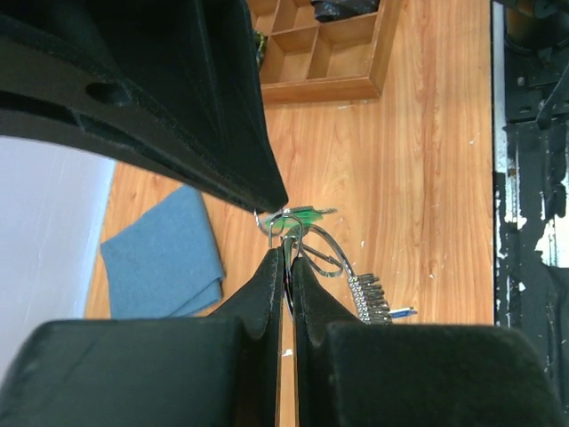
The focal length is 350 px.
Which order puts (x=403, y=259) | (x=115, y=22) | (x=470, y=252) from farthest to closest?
(x=403, y=259) > (x=470, y=252) > (x=115, y=22)

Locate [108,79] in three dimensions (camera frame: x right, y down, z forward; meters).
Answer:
(-0.041, -0.031, 0.077)

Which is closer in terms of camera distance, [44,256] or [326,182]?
[326,182]

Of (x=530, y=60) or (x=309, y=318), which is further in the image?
(x=530, y=60)

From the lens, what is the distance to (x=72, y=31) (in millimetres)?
73

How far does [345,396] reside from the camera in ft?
0.10

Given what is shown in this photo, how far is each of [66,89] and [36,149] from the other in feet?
2.36

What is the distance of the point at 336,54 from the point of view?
0.50 metres

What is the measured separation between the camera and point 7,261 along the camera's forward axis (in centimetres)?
60.8

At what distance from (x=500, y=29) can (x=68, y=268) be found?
81.2cm

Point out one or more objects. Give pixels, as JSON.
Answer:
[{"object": "keyring", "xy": [313, 253]}]

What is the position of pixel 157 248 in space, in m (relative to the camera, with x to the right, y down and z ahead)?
(-0.224, 0.054, 0.588)

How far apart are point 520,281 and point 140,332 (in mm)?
380

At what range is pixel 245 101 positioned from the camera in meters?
0.13

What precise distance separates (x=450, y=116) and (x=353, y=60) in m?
0.16

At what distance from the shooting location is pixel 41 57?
0.216 ft

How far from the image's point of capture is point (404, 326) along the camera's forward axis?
1.32 inches

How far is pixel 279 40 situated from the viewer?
51.9 centimetres
